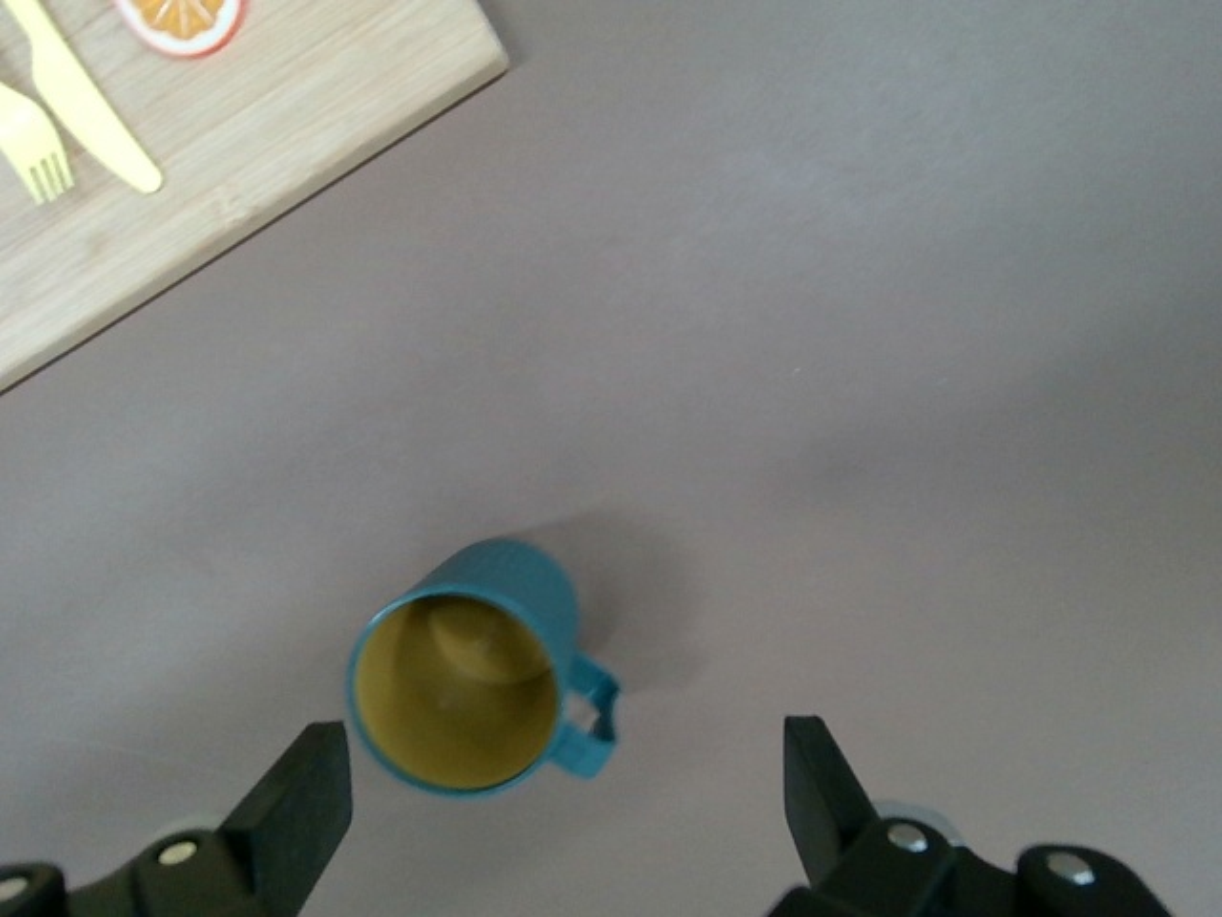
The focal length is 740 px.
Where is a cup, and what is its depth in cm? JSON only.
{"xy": [468, 667], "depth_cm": 36.4}
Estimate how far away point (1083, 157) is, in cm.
33.1
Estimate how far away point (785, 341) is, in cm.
34.6
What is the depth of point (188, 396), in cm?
36.2
